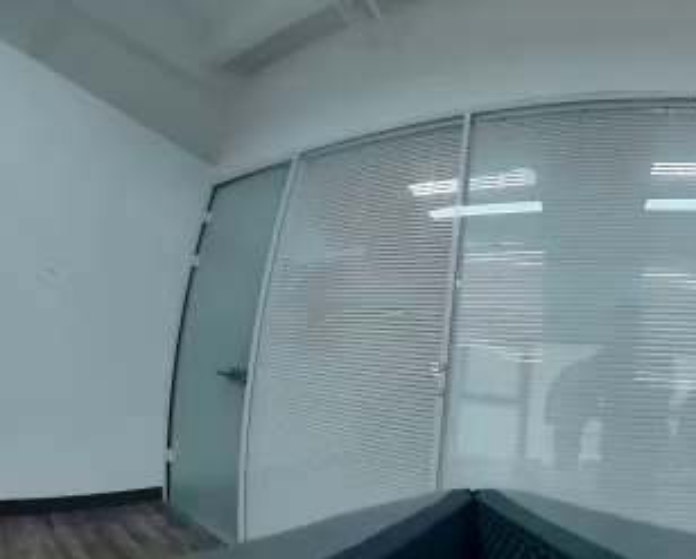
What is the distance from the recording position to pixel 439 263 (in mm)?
1427

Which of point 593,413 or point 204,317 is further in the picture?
point 204,317

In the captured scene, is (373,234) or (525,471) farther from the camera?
(373,234)

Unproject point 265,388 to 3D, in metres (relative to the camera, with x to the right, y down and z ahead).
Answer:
(-0.470, 0.583, 1.878)

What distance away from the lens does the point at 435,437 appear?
4.074 ft

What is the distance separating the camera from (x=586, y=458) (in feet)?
2.88

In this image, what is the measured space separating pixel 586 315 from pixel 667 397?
1.384 ft

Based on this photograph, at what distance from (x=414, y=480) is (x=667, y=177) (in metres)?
1.63

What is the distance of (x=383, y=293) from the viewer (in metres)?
1.56

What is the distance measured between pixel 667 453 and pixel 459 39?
2.28m

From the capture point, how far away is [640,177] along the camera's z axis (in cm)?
98.8

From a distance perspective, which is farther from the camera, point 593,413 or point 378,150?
point 378,150

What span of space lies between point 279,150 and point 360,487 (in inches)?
82.65

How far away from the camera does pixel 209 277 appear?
251.3 cm

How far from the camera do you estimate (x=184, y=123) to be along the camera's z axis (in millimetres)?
2597

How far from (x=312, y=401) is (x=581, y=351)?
1.25 m

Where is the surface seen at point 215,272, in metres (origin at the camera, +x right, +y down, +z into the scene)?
(-0.931, -0.054, 2.469)

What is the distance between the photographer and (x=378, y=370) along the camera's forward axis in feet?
4.85

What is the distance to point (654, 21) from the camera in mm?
1013

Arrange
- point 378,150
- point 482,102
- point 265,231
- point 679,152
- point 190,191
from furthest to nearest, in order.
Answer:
point 190,191 → point 265,231 → point 378,150 → point 482,102 → point 679,152

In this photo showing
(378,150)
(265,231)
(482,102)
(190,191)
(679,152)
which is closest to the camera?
(679,152)

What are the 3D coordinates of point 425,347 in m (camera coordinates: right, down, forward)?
(0.315, 0.282, 1.366)

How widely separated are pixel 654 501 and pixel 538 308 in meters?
0.84
